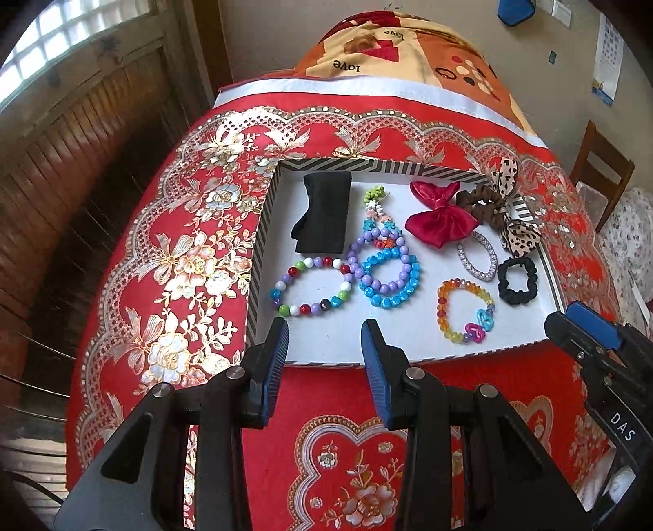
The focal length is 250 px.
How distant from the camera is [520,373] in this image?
18.3cm

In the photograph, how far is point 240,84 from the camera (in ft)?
1.233

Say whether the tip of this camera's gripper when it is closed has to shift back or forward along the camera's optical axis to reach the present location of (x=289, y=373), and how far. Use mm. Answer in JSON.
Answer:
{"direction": "forward", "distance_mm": 67}

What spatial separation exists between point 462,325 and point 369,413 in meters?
0.120

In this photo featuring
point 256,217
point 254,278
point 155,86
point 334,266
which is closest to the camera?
point 254,278

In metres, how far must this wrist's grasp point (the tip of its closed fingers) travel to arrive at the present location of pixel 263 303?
0.097

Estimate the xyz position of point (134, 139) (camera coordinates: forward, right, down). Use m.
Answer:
(0.370, -0.400, -0.273)

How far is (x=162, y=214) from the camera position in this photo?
0.291 metres

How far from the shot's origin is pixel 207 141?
0.360 meters

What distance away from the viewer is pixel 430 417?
5.8 centimetres

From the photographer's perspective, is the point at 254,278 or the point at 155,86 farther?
the point at 155,86

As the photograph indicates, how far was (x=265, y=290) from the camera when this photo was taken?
0.719 feet

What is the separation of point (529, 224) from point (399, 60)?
0.398m

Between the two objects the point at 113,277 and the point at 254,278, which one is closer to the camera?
the point at 254,278

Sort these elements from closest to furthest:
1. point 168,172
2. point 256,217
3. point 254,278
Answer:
point 254,278 → point 256,217 → point 168,172

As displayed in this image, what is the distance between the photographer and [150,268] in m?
0.249

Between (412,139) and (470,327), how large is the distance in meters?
0.287

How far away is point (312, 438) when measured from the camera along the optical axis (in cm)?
17.0

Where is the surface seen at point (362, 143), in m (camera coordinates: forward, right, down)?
(0.342, 0.058, -0.186)

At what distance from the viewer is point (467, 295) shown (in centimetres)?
22.8

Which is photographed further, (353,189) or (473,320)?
(353,189)

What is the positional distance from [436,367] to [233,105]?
0.497m

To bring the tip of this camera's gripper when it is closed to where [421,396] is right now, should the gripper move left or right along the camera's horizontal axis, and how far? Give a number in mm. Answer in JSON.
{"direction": "right", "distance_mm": 31}

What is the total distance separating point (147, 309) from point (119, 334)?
51 mm

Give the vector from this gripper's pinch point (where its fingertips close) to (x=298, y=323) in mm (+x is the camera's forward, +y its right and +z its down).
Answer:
(86, -21, 14)

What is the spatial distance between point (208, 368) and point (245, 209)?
185mm

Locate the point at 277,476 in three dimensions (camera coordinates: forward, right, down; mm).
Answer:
(152, -38, 172)
